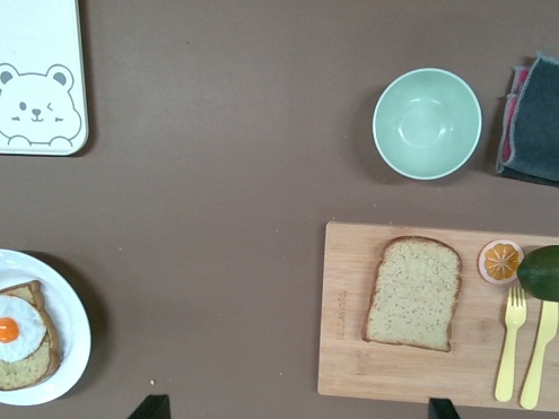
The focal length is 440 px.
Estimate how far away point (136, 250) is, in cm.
59.2
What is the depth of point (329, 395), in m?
0.605
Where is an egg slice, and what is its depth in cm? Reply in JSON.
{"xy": [9, 329], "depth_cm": 56.6}
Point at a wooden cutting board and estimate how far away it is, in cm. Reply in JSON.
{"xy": [358, 368], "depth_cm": 59.4}
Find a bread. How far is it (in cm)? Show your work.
Position in the image: (416, 289)
Endpoints: (405, 344), (425, 238)
Size in pixels = sqrt((425 - 405)**2 + (344 - 238)**2) = 108 px
Physical size ~ 14.5 cm
Depth = focal length * physical size / size in pixels = 440 * 14.5 / 108 = 59.1 cm
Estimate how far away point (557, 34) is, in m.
0.511
